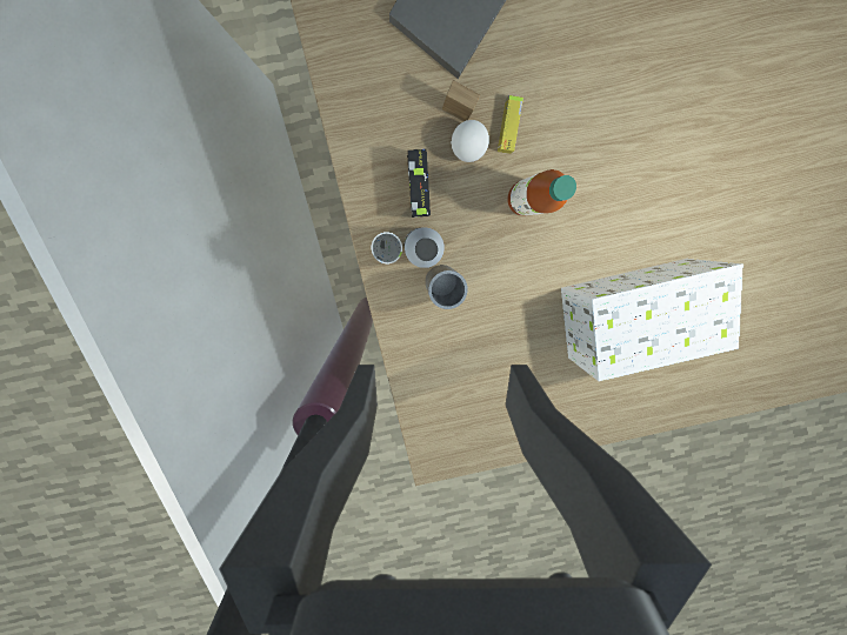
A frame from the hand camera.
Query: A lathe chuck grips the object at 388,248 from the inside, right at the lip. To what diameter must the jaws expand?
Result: 0.04 m.
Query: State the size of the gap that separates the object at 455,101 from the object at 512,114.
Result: 0.05 m.
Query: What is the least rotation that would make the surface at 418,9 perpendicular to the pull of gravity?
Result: 0 degrees.
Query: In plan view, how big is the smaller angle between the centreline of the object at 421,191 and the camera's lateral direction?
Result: 86 degrees.
